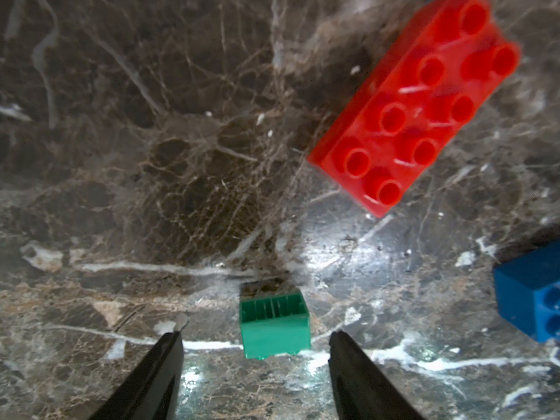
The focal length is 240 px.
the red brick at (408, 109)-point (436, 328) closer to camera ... The red brick at (408, 109)
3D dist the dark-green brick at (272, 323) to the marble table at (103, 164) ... 9.5cm
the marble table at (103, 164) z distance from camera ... 8.7cm
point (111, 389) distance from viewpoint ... 12.0cm
